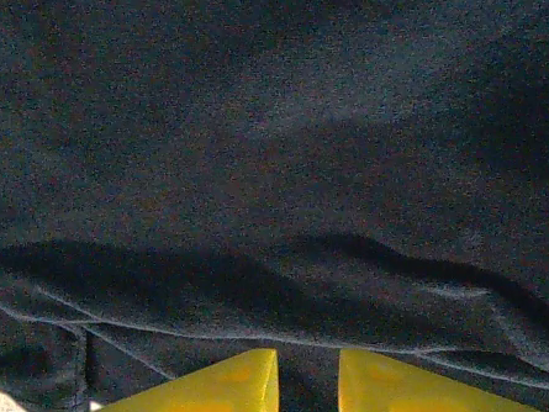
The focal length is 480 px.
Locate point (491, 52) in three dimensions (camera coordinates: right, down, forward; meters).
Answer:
(0.049, -0.035, 0.106)

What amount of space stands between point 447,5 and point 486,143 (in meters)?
0.03

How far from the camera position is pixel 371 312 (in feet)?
0.49

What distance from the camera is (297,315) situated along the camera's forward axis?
0.529 ft

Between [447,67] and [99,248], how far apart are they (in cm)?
15.4

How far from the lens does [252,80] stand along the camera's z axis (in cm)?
14.0

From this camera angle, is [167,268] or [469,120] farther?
[167,268]

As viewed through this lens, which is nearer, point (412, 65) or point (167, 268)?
point (412, 65)

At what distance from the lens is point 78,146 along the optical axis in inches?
7.48

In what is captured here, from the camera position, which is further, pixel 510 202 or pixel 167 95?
pixel 167 95

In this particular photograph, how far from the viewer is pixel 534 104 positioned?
0.347ft

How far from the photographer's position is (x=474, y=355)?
13.8 cm

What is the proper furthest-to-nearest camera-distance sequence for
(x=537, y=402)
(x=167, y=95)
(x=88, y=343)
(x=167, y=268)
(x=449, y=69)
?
1. (x=88, y=343)
2. (x=167, y=268)
3. (x=167, y=95)
4. (x=537, y=402)
5. (x=449, y=69)

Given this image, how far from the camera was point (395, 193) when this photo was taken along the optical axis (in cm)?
13.2

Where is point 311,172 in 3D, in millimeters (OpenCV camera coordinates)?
(11, -10, 144)

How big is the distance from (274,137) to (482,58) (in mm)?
63

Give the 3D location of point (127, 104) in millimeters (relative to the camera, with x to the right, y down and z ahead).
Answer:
(-51, -35, 169)

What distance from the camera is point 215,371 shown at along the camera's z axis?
8.1 centimetres

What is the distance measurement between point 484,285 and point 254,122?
8.0 cm

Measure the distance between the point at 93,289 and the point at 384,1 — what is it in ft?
0.51

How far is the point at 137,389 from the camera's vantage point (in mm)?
236

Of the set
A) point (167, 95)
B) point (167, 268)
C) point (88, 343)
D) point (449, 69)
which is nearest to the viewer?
point (449, 69)

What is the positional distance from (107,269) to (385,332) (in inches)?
4.53
